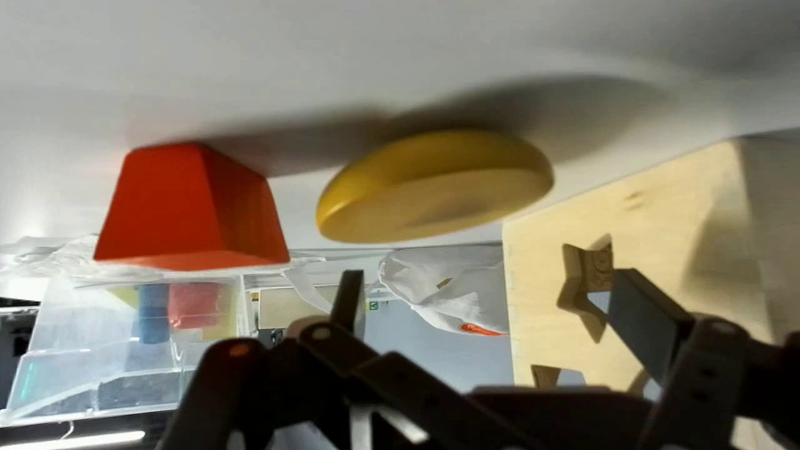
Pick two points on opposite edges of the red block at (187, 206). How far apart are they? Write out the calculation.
True size ≈ 4.9 cm
Edge pixels: (108, 213), (273, 200)
Apparent size = √((273 − 108)² + (213 − 200)²) = 166 px
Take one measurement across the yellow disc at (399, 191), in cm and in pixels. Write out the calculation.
True size ≈ 6.4 cm
Edge pixels: (317, 209), (546, 159)
Apparent size = √((546 − 317)² + (209 − 159)²) = 234 px
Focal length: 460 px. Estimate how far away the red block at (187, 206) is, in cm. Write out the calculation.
Distance = focal length × true size ÷ apparent size = 460 × 4.9 ÷ 166 = 13.6 cm
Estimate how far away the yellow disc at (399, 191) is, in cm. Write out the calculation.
Distance = focal length × true size ÷ apparent size = 460 × 6.4 ÷ 234 = 12.6 cm
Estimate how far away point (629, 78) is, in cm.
10.7
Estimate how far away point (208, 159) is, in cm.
13.1
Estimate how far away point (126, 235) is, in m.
0.12
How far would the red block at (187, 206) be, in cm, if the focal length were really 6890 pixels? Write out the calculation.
Distance = focal length × true size ÷ apparent size = 6890 × 4.9 ÷ 166 = 203.4 cm
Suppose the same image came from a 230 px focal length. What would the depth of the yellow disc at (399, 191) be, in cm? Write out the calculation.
Distance = focal length × true size ÷ apparent size = 230 × 6.4 ÷ 234 = 6.3 cm
